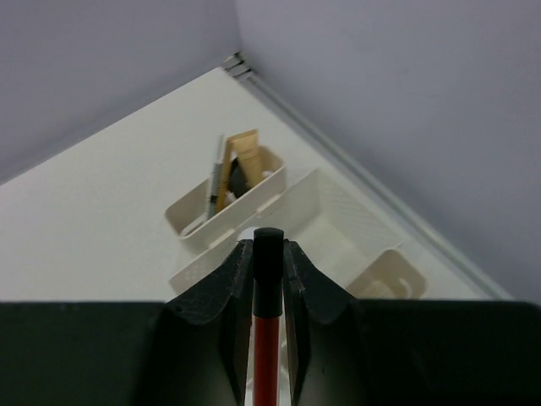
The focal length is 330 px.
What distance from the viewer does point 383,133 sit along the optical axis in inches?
17.86

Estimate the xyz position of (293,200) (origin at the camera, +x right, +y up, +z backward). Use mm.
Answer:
(29, 2, -374)

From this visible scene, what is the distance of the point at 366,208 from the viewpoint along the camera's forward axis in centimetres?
33.4

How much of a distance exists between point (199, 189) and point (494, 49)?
29.2cm

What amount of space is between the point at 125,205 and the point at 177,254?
0.384 ft

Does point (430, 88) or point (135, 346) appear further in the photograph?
point (430, 88)

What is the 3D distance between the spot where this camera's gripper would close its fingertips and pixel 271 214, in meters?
0.211

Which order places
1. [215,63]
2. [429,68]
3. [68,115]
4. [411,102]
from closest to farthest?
[429,68] → [411,102] → [68,115] → [215,63]

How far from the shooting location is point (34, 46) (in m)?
0.452

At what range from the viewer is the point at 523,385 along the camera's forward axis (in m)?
0.029

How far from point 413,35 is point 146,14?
15.69 inches

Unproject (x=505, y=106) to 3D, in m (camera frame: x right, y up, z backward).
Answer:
(0.218, 0.088, -0.302)

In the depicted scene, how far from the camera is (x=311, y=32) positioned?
18.32 inches

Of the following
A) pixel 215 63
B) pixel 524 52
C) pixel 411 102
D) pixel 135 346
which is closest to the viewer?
pixel 135 346

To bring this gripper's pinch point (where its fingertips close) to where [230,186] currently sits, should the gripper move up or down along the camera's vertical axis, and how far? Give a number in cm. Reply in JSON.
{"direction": "up", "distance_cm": 3.6}

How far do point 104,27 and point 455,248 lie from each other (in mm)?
586

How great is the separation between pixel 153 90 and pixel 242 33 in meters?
0.198

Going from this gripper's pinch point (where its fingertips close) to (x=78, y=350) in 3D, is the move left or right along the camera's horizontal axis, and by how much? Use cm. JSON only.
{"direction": "left", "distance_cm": 1.8}

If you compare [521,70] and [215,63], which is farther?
[215,63]

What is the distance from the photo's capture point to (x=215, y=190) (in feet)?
1.056

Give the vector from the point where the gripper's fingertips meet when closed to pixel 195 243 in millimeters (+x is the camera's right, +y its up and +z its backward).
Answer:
(-66, -17, -157)

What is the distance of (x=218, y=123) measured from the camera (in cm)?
54.8

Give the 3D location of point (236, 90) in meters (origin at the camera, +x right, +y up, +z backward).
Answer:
(-0.055, 0.194, -0.584)

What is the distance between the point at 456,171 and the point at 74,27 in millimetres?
543

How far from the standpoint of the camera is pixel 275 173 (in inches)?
12.59

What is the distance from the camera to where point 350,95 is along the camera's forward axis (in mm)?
466

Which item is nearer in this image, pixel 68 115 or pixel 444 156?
pixel 444 156
